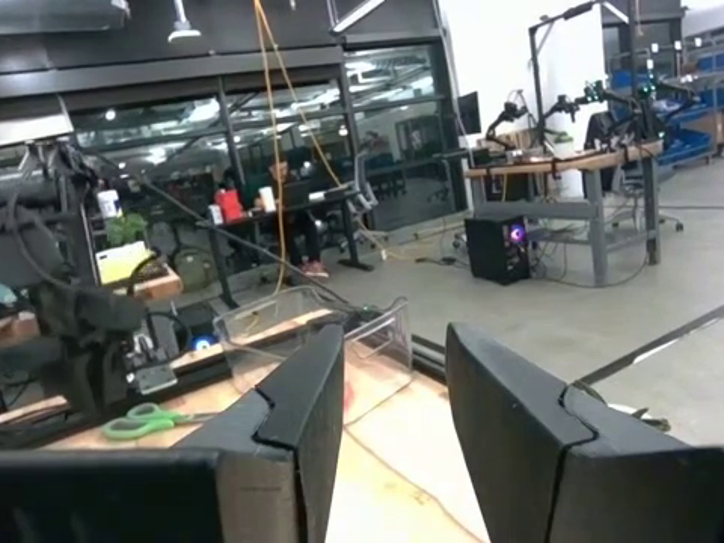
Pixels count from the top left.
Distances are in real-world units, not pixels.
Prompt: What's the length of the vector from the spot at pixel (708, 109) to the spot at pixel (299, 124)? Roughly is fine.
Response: Estimated: 412 cm.

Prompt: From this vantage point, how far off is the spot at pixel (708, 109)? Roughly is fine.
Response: It's about 495 cm away.

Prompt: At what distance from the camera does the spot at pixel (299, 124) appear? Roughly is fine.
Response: It's roughly 476 cm from the lens.

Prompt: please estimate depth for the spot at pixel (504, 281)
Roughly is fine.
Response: The camera is 350 cm from the spot at pixel (504, 281).

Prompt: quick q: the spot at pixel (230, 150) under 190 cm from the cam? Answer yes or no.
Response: no

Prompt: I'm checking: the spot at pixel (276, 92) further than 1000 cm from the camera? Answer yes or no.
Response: no

